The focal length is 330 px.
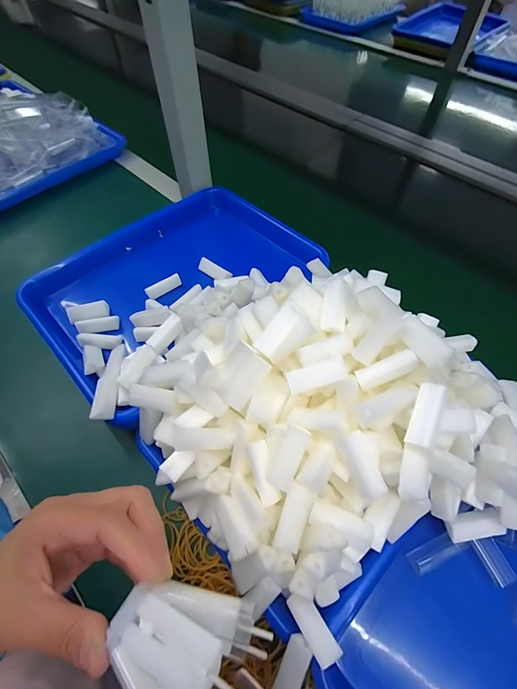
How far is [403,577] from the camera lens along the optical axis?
0.923ft

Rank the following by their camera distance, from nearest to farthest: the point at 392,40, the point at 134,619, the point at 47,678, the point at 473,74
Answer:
the point at 134,619 → the point at 47,678 → the point at 473,74 → the point at 392,40

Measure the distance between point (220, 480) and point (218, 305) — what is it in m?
0.190

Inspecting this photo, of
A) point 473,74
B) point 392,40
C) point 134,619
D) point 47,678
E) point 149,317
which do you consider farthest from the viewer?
point 392,40

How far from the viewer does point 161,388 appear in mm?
290

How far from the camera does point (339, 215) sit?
4.330 feet

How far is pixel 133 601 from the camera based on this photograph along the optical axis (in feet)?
0.538

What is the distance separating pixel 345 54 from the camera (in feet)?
4.175

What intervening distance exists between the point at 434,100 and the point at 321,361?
1.220m

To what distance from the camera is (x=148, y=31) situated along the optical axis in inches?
15.30

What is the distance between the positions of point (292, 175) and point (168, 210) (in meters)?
0.800

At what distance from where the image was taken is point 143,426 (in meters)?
0.320

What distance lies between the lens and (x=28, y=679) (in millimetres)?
209

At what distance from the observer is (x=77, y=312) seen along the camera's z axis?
15.73 inches

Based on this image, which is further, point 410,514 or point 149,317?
point 149,317

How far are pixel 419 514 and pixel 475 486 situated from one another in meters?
0.057

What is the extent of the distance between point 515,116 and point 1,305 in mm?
1526

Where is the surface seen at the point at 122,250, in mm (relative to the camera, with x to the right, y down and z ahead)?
(-196, -135, 470)

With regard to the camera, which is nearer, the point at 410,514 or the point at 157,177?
the point at 410,514

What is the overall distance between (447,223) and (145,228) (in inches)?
46.02

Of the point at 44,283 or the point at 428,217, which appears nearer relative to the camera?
the point at 44,283

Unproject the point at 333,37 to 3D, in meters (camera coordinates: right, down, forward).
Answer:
(0.275, -1.129, 1.199)

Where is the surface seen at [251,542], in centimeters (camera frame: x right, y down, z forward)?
(-0.5, 13.7, 22.6)
